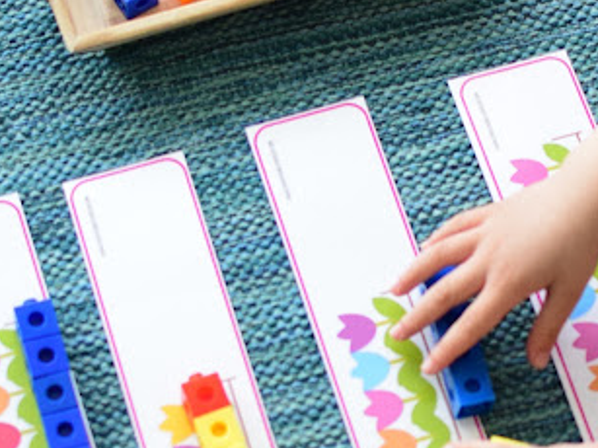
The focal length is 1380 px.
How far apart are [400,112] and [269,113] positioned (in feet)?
0.33

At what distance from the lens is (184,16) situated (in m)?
1.03

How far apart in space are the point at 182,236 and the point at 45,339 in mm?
131

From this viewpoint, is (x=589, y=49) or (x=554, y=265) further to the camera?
(x=589, y=49)

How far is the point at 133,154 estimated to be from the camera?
1.06 m

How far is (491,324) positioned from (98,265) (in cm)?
30

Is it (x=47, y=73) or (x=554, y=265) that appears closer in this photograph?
(x=554, y=265)

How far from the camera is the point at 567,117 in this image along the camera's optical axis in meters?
1.07

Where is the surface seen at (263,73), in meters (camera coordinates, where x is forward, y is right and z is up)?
(1.09, -0.03, 0.12)

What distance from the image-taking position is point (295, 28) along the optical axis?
3.61 ft

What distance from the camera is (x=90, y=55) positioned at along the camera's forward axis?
1094 millimetres

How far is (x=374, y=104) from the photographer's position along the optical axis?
1077 millimetres

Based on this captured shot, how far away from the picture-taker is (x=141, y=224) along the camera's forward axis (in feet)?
3.41

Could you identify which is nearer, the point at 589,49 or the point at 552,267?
the point at 552,267

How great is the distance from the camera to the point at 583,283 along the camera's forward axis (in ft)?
3.06

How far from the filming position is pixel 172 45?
1095mm

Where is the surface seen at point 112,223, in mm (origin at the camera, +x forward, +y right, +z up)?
(1040, -140, 0)

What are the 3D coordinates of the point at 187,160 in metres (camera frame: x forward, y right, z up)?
(1.06, -0.08, 0.05)

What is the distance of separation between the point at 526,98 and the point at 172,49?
28 centimetres

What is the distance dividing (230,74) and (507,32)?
0.22 metres

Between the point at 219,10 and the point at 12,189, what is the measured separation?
0.21 meters
